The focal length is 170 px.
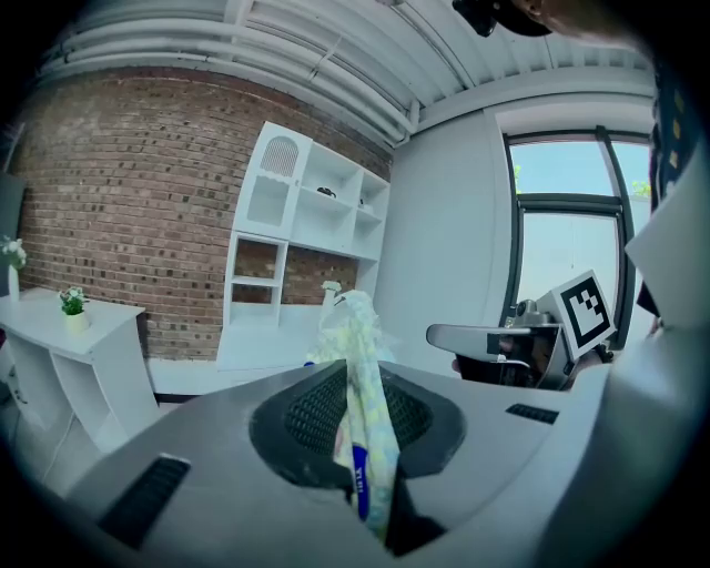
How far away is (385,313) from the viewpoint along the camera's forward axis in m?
1.539

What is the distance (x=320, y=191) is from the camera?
3.311 feet

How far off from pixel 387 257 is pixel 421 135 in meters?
1.408

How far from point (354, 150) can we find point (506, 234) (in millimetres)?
1501

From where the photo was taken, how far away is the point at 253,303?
102.2cm

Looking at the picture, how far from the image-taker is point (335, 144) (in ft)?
4.172

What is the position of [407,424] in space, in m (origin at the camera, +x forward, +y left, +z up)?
(0.067, -0.027, -0.072)

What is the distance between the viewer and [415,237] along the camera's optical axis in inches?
54.76

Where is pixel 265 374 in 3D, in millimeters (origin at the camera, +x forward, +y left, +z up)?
(550, 342, -358)

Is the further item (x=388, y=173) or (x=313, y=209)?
(x=388, y=173)

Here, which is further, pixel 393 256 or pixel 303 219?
pixel 393 256

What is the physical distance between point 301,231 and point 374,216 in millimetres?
555

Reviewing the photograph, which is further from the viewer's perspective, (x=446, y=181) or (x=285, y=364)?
(x=446, y=181)

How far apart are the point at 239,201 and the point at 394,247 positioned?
1279 millimetres

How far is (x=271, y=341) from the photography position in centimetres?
75.3

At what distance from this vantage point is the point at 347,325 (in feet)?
0.382

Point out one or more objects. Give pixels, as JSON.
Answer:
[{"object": "pack", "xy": [362, 413]}]

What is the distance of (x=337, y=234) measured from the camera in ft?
4.067
